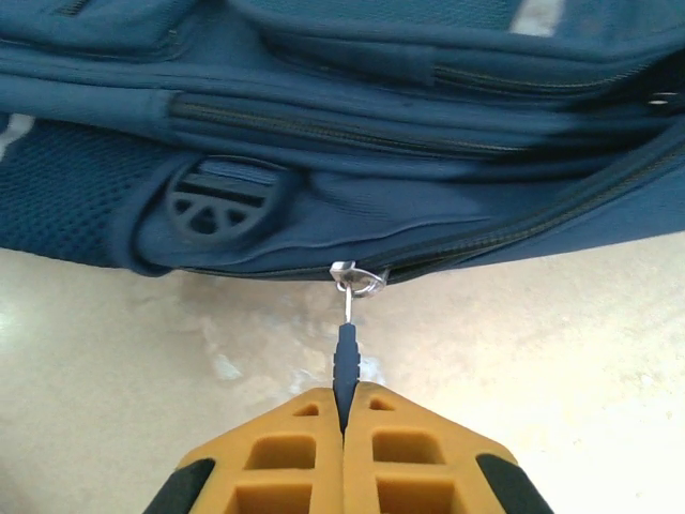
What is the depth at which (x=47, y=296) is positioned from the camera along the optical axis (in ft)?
0.565

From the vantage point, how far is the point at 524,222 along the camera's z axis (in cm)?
10.7

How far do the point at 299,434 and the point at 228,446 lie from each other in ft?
0.039

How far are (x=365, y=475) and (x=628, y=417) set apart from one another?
0.152m

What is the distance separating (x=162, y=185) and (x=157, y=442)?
0.314 feet

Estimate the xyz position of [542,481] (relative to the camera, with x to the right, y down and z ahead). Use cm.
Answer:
(7.6, 8.4, 15.3)

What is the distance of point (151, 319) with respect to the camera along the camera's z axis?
0.556 feet

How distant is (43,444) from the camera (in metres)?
0.155

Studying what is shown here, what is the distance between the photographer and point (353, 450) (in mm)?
65

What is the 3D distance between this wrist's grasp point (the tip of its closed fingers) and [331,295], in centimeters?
8.2

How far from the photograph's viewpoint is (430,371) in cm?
16.5

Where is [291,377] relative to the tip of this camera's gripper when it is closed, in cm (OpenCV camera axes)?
(-1.9, 1.4, 7.0)

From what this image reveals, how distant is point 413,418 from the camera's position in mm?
75

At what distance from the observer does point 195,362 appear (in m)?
0.165

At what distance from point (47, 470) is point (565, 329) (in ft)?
0.681

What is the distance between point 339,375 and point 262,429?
0.021m

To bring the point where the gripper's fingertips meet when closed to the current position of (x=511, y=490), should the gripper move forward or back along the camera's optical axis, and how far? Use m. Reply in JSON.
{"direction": "back", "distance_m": 0.039}

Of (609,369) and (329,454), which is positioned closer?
(329,454)

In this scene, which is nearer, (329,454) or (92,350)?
(329,454)

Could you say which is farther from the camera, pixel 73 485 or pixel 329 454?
pixel 73 485

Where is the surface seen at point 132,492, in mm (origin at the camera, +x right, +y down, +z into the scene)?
(-75, 87, 150)

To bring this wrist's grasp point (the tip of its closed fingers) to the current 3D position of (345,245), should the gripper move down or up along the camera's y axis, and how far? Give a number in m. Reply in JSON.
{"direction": "up", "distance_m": 0.037}

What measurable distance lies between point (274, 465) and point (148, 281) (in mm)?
125

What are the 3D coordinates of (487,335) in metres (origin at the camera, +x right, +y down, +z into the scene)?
(0.061, 0.033, 0.169)

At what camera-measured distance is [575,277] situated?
0.177 metres
